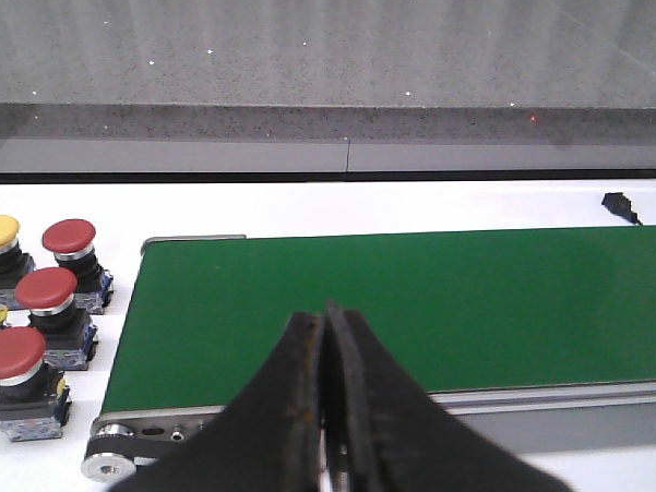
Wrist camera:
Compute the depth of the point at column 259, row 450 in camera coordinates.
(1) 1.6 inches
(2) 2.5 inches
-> (2) 2.5 inches
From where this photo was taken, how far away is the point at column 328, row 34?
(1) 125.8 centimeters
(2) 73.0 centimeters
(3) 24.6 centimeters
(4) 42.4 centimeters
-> (2) 73.0 centimeters
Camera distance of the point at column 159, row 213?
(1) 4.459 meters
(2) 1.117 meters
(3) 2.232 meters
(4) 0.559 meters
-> (4) 0.559 meters
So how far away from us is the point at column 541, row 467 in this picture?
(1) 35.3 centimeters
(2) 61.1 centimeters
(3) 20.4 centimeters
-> (1) 35.3 centimeters
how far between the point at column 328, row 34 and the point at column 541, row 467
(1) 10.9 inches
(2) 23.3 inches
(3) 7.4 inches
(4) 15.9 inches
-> (2) 23.3 inches
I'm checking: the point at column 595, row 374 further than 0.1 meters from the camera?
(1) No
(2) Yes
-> (2) Yes
